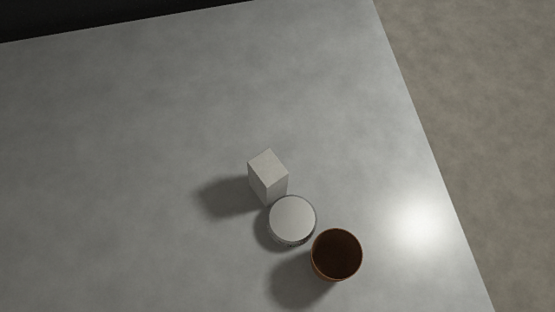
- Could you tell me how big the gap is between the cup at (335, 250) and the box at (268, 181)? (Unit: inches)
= 4.0
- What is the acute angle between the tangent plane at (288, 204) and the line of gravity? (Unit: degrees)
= 90
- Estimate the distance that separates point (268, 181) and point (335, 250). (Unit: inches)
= 7.0
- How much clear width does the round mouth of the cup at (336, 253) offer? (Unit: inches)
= 2.9
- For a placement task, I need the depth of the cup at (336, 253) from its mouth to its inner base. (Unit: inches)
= 3.5
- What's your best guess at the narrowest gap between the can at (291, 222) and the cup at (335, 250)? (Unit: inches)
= 0.6
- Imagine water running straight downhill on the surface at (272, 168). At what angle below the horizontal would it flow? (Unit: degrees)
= 0
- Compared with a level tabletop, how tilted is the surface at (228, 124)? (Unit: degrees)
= 0
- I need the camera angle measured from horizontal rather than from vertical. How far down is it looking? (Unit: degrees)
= 68
